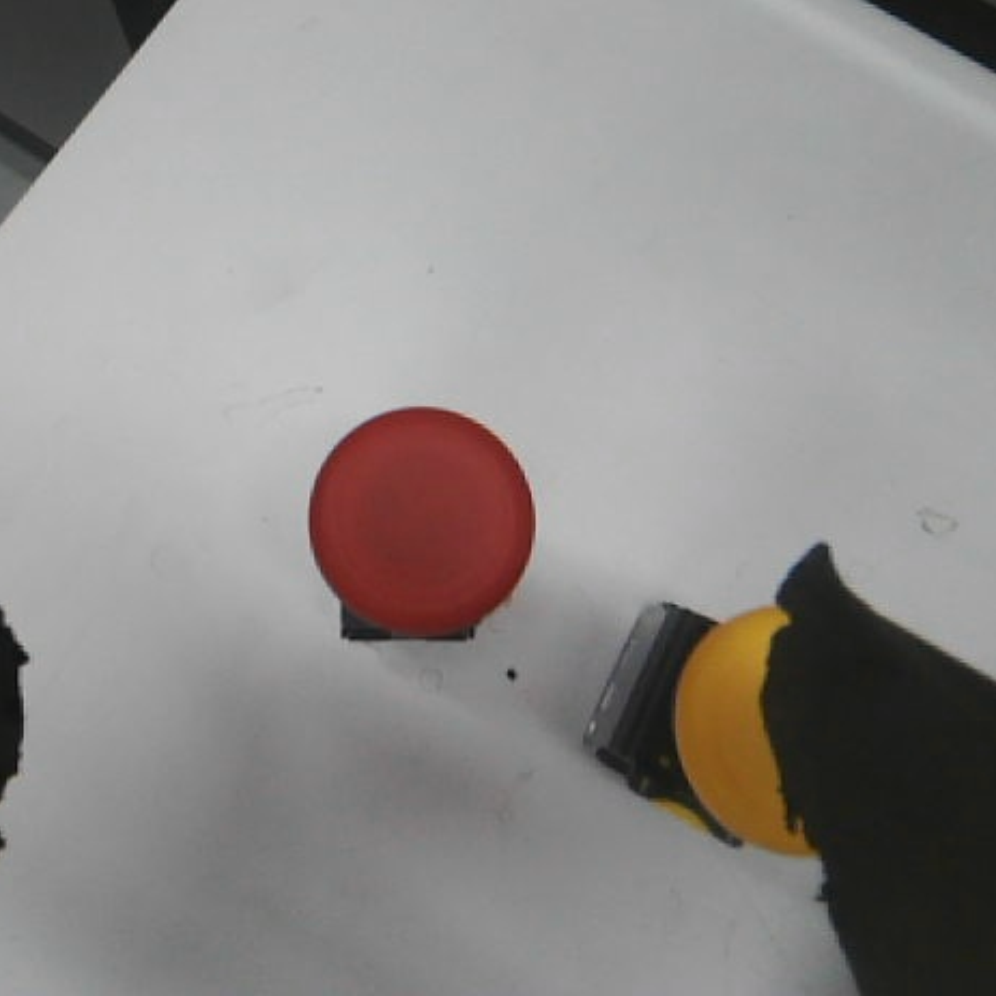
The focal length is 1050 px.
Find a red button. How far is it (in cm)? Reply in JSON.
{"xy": [422, 510], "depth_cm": 17.7}
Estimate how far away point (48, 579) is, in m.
0.244
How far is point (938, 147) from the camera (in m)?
0.277
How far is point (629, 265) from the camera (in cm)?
26.7
